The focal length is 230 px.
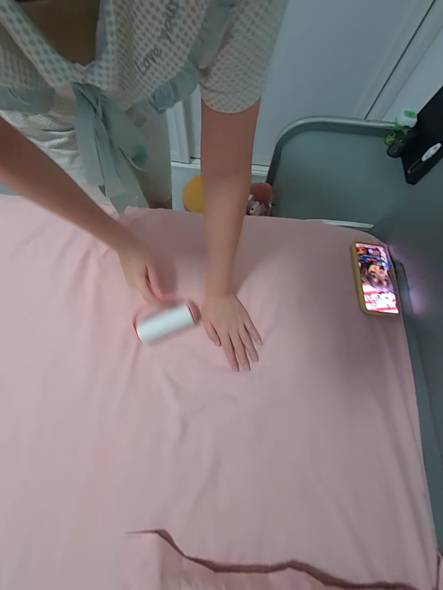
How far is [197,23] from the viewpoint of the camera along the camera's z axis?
179mm

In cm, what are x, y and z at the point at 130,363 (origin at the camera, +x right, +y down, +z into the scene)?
(-17.3, 13.0, 44.3)

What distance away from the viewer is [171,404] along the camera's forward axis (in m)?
0.413

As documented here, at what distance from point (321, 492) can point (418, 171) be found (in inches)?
34.62

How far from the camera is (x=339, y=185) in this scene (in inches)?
33.16

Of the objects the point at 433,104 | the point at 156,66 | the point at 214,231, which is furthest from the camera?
the point at 433,104

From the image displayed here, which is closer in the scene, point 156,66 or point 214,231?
point 156,66

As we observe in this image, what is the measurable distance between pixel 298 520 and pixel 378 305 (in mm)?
403

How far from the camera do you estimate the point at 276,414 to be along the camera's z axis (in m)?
0.412

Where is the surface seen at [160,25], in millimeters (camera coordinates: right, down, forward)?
(-46, -206, 177)

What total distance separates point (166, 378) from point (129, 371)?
74 millimetres

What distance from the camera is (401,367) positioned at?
1.449ft

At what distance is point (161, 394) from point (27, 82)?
42.6 cm

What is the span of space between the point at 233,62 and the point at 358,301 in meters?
0.445

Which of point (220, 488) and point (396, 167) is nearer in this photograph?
point (220, 488)

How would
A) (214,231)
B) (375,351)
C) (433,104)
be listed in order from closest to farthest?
(214,231), (375,351), (433,104)

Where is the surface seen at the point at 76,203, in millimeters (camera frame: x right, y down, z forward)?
(-228, -144, 366)

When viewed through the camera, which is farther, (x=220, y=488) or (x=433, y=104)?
(x=433, y=104)

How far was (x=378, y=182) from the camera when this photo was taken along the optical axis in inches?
30.39

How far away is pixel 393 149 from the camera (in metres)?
0.769

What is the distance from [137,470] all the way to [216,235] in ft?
1.353

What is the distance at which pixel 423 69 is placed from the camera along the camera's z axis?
77.6cm

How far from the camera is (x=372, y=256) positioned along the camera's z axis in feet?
1.718
